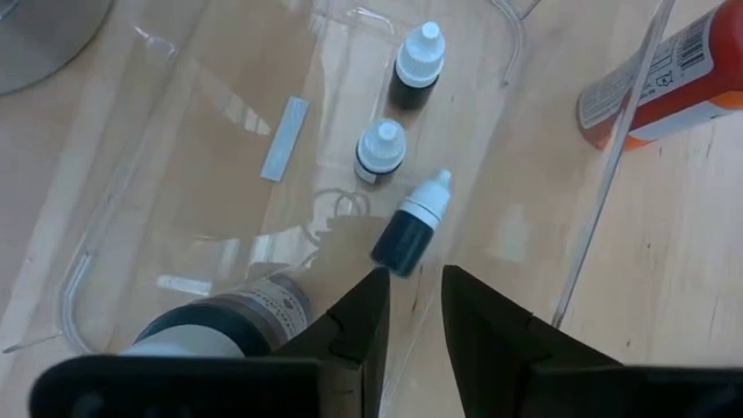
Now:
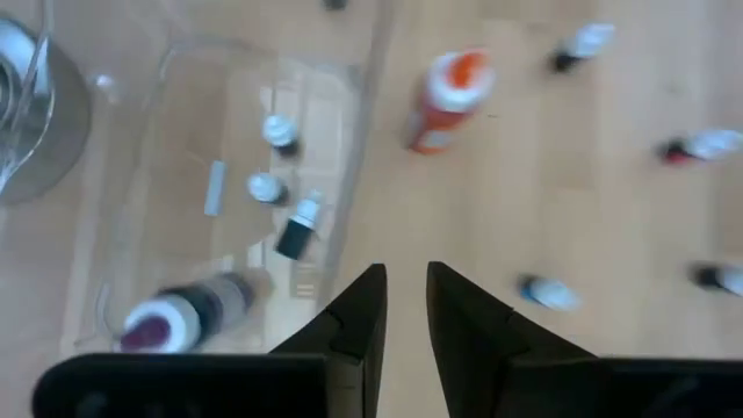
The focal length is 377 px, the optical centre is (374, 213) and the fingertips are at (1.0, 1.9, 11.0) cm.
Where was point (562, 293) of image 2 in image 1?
out of view
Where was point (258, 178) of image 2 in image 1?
[386, 123]
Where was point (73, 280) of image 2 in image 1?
[36, 238]
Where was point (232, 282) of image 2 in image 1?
[292, 295]
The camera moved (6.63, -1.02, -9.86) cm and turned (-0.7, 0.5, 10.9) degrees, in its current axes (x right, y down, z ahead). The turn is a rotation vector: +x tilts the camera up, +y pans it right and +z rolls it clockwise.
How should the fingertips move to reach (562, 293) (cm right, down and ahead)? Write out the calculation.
In image 1: out of view, so can't triangulate
Estimated depth ≈ 24.3 cm
Right of the camera = (x − centre x) × depth ÷ focal length = (562 − 374) × 24.3 ÷ 377 = 12.1 cm
Down from the camera = (y − centre y) × depth ÷ focal length = (293 − 213) × 24.3 ÷ 377 = 5.2 cm
Offset = (right, down, depth) − fingertips = (12.1, 5.2, 24.3) − (1.0, 1.9, 11.0) = (11.1, 3.3, 13.3) cm
Would closing now pinch that exact spot? no
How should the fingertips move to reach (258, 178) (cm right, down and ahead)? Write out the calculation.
In image 1: (386, 123)
Lens distortion: small
Corrected for the turn = (386, 123) rotated by (0.7, -0.5, -10.9) degrees = (365, 118)
Disparity in x = 365 − 258 = 107 px
Pixels from centre = 365 − 374 = -9 px
Depth = (focal length × move right − pixels from centre × move ahead) ÷ disparity = (377 × 6.63 − (-9) × (-9.86)) ÷ 107 = (2499.51 − 88.74) ÷ 107 = 2410.77 ÷ 107 = 22.5 cm
Right of the camera = (x − centre x) × depth ÷ focal length = (258 − 374) × 22.5 ÷ 377 = -6.9 cm
Down from the camera = (y − centre y) × depth ÷ focal length = (178 − 213) × 22.5 ÷ 377 = -2.1 cm
Offset = (right, down, depth) − fingertips = (-6.9, -2.1, 22.5) − (1.0, 1.9, 11.0) = (-7.9, -4.0, 11.5) cm
Would closing now pinch that exact spot? no
